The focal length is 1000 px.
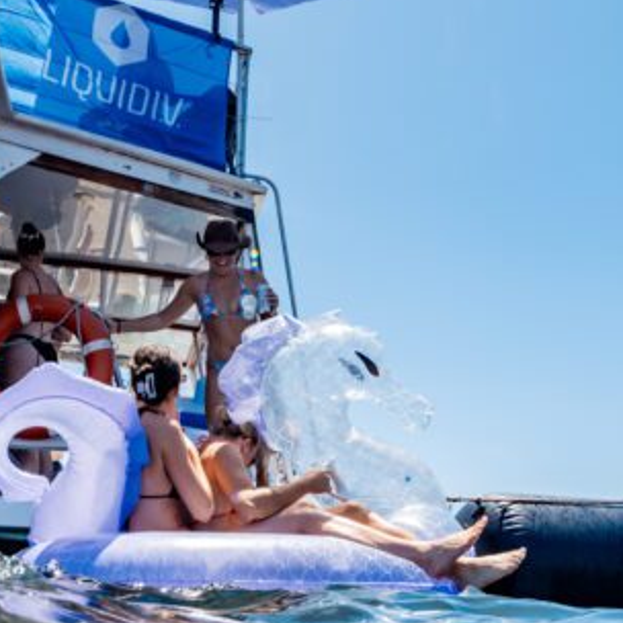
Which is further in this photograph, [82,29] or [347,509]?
[82,29]

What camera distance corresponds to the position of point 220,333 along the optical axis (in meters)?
7.31

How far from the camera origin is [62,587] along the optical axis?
7.51 feet

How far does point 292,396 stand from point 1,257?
4.39m

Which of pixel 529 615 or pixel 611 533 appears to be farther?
pixel 611 533

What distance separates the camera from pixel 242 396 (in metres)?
5.41

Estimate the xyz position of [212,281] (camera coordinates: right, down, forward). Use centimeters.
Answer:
(-74, -21, 742)

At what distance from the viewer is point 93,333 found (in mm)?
6868

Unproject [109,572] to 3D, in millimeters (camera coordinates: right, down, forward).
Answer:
(-714, 923, 3429)

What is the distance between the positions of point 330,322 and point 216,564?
6.61 feet

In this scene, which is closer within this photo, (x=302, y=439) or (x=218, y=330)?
(x=302, y=439)

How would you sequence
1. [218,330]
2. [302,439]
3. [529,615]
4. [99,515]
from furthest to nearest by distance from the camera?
1. [218,330]
2. [302,439]
3. [99,515]
4. [529,615]

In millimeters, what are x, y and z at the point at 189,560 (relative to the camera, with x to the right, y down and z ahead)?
(-429, 875, 3429)

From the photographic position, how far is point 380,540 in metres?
4.09

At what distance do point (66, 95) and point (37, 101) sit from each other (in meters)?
0.26

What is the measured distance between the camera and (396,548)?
4.09 m

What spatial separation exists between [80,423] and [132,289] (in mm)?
5007

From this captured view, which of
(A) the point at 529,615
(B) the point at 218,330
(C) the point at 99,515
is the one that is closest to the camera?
(A) the point at 529,615

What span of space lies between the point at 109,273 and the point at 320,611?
6290 mm

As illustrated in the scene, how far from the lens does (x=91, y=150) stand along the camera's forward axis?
7.27 metres

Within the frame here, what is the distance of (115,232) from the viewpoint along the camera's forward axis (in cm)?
832

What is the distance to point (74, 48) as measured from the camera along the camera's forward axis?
739 centimetres

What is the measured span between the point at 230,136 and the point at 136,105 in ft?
2.85
